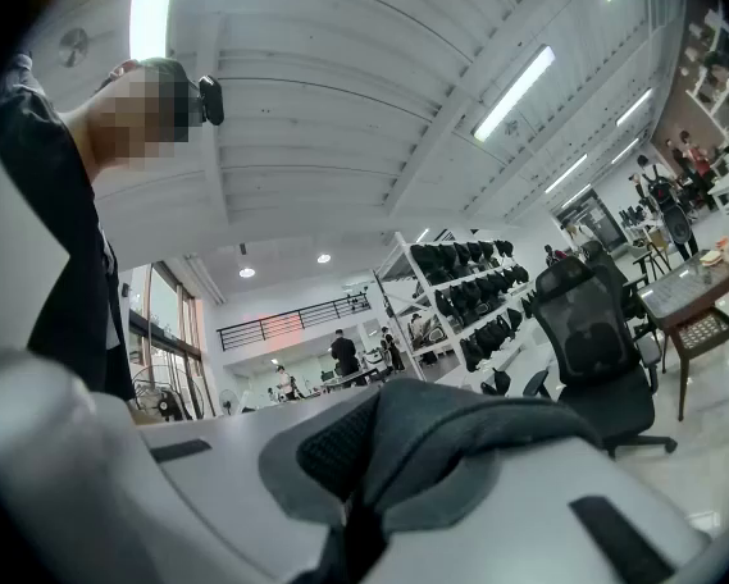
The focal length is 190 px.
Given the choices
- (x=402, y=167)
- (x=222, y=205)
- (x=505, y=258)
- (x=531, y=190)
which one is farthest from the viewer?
(x=531, y=190)

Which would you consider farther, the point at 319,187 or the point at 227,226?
the point at 319,187

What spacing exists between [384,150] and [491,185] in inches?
95.85

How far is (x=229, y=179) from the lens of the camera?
1490 millimetres

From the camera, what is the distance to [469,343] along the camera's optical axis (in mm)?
1261

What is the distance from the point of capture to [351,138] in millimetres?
1576

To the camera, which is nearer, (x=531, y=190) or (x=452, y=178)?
(x=452, y=178)

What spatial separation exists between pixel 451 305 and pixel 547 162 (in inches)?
172.30

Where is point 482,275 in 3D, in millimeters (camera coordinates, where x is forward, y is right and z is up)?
(1805, 1230, 170)

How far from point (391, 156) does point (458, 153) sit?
1.021 m

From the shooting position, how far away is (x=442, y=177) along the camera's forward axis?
247.0 centimetres

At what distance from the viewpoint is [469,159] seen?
87.96 inches

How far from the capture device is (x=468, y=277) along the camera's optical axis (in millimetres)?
1709

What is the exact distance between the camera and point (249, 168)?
147.2cm

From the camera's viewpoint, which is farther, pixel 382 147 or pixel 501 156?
pixel 501 156

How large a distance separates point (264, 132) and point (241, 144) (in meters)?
0.212

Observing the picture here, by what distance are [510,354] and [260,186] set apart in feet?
9.493

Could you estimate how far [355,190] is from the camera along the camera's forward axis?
221.7 centimetres

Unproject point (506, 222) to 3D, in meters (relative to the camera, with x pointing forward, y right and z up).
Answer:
(4.449, 3.976, 2.005)

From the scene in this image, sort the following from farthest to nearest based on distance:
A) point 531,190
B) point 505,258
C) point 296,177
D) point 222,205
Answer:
1. point 531,190
2. point 505,258
3. point 296,177
4. point 222,205

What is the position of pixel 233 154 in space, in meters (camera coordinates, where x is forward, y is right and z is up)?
(1.291, -1.129, 1.148)

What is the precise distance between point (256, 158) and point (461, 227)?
11.281 ft

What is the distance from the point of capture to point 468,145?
1.983 meters
